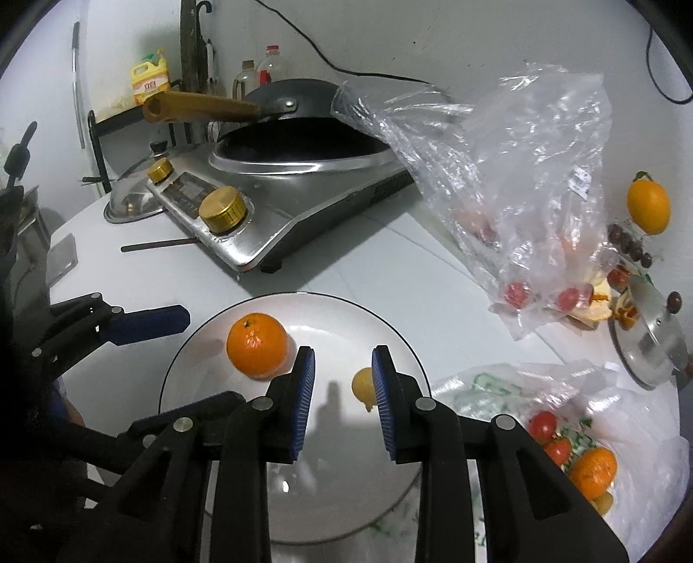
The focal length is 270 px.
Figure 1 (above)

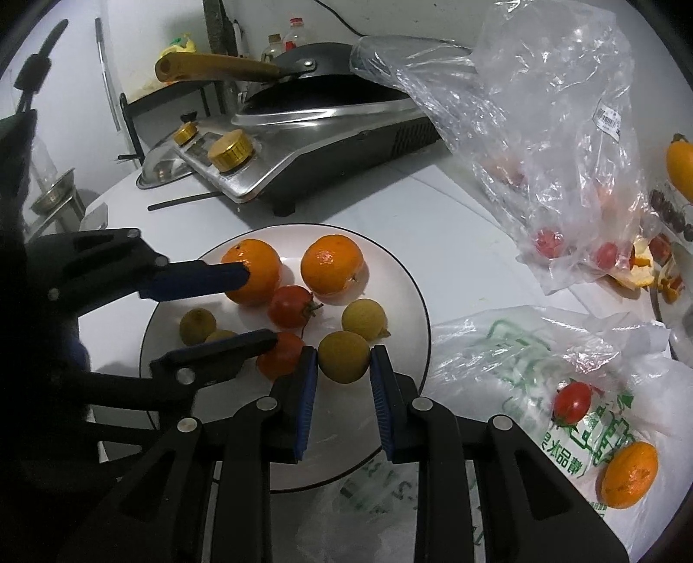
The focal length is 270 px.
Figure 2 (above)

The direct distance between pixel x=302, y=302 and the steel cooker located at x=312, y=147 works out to 124 millimeters.
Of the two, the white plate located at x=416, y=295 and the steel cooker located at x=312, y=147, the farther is the steel cooker.
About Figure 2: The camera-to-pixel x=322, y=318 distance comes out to 168 millimeters.
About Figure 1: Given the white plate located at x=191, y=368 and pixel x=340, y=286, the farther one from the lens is pixel x=340, y=286.
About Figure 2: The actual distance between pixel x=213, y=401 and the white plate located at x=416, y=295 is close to 134 millimeters.
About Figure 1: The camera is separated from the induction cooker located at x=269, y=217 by 206 millimeters.
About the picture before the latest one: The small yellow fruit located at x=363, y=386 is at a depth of 160 millimeters.
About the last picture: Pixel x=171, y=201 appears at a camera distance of 327 millimeters.
